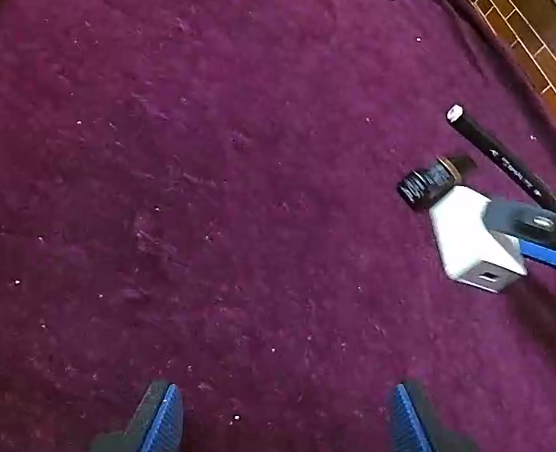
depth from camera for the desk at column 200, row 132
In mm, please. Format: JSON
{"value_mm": 213}
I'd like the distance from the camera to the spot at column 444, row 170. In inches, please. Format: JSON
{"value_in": 10.3}
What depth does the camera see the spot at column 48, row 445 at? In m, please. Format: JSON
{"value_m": 0.115}
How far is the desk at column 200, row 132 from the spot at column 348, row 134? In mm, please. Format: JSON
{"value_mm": 94}
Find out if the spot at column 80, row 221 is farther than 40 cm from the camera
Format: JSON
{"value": false}
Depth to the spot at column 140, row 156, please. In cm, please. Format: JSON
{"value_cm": 18.9}
